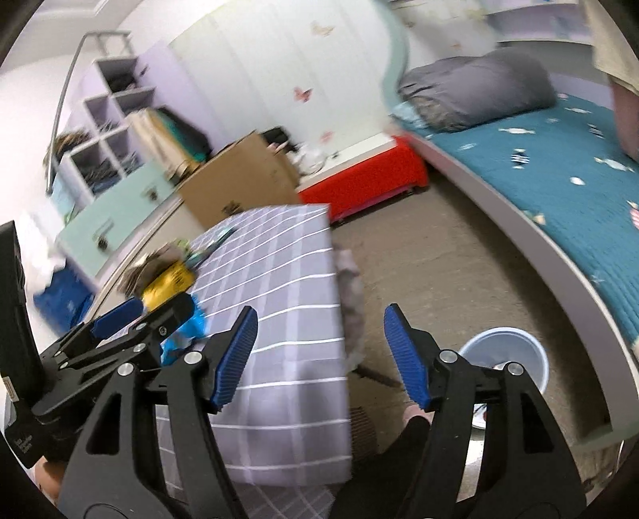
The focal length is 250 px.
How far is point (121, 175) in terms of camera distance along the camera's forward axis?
886 mm

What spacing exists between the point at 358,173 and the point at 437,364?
144.4cm

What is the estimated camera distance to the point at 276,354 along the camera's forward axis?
17.5cm

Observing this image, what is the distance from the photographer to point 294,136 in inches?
63.88

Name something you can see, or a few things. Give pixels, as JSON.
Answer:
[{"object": "bed", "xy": [559, 192]}, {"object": "shelves", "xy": [116, 132]}]

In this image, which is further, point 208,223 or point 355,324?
point 208,223

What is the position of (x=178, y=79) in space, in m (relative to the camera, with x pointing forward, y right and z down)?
(1.235, -1.014, -1.193)

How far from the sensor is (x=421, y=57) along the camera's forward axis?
48.49 inches

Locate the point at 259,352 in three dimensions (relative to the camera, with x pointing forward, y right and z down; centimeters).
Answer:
(18.3, -5.0, 8.6)

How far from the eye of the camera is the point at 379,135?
5.061 feet

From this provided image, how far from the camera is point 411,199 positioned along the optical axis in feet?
4.913

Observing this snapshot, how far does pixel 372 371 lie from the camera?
55.8 cm

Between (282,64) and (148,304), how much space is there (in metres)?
1.647

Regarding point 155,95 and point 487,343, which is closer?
point 487,343

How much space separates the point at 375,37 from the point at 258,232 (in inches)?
65.34

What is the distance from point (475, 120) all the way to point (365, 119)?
835mm

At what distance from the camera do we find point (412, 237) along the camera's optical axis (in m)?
1.250

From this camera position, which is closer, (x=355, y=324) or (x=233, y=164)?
(x=355, y=324)
